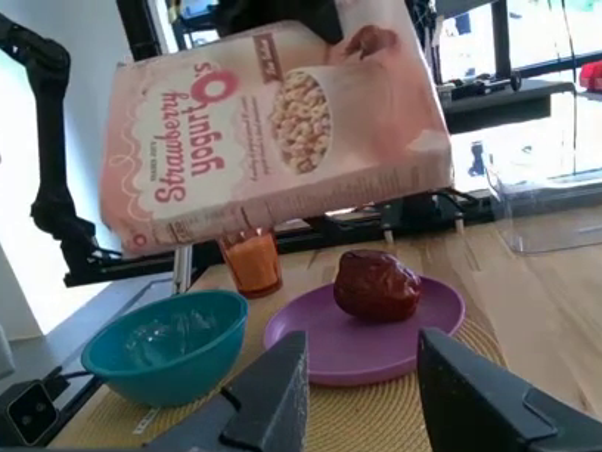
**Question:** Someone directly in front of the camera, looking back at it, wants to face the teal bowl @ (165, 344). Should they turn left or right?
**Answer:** right

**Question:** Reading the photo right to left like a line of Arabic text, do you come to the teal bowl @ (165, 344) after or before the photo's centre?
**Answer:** after

